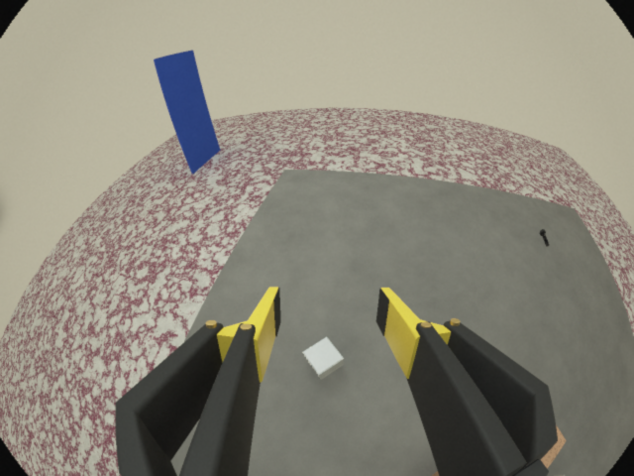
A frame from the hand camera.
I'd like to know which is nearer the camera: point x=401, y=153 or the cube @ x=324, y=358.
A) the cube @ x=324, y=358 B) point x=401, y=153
A

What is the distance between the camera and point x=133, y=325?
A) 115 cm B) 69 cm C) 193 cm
A

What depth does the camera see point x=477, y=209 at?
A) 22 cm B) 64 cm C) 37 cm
C

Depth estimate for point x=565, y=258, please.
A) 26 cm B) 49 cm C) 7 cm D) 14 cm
A

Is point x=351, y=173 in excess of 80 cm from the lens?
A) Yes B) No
B

